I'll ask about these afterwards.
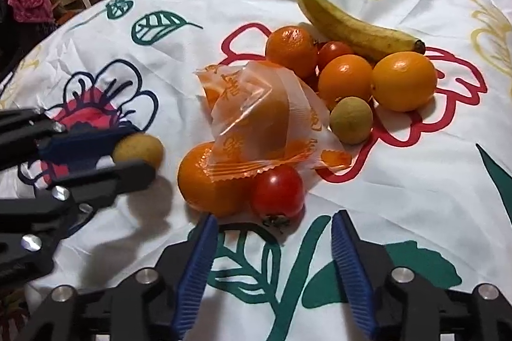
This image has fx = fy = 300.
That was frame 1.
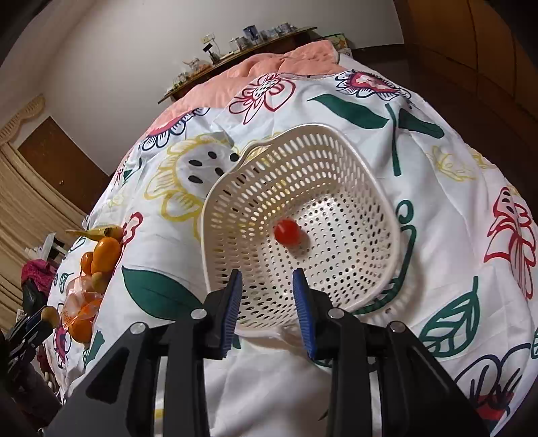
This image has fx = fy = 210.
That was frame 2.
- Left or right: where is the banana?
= left
